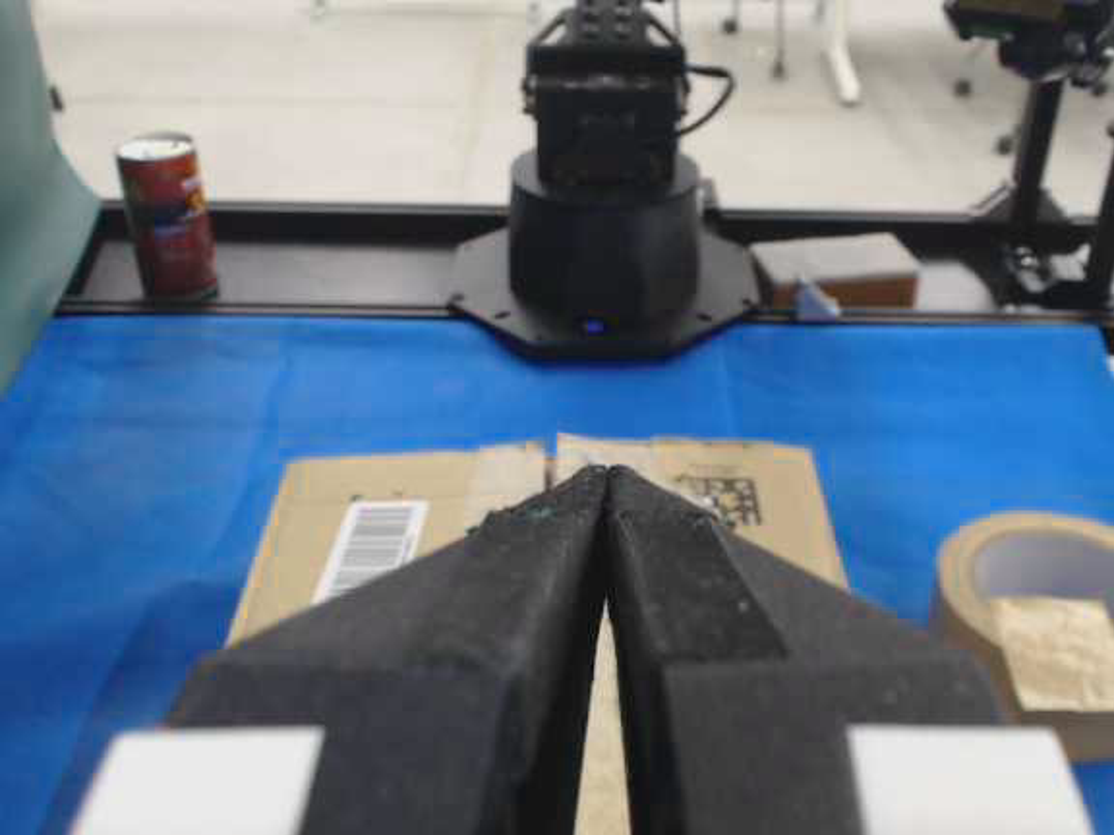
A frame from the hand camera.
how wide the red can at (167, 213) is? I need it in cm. Approx. 5.3 centimetres
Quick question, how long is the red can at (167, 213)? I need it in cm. Approx. 11.3 centimetres
